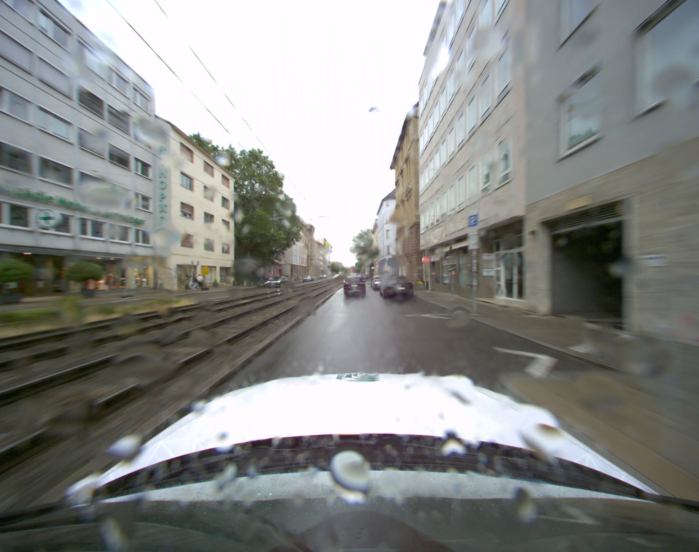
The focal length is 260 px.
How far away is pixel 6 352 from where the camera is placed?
545 centimetres

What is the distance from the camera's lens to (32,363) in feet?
15.7

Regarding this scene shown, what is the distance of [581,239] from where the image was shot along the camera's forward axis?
910 cm

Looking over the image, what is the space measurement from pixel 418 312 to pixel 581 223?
6.37m

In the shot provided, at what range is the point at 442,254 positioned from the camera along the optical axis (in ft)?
63.2

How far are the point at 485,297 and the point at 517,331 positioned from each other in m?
6.59

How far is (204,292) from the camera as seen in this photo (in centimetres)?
2616

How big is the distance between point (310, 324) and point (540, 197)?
8550 millimetres

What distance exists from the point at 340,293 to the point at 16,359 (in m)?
17.8

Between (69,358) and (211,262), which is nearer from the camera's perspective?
(69,358)

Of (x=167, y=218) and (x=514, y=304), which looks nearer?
(x=514, y=304)

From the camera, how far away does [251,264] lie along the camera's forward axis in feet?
151

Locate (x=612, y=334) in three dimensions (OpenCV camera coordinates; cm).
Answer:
(574, 131, 581)

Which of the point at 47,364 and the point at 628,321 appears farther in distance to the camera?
the point at 628,321

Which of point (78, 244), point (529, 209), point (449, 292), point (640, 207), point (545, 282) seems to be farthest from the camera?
point (78, 244)

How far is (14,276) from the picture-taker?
14.1 meters

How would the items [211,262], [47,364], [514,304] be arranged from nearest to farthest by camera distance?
[47,364], [514,304], [211,262]

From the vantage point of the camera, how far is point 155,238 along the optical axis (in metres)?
26.2

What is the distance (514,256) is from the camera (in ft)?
37.4

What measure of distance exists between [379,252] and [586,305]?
57.2 meters

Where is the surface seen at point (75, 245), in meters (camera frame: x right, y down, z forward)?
(-20.00, -2.04, 18.75)

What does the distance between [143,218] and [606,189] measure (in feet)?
106

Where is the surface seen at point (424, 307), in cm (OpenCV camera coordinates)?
(319, 146, 1183)
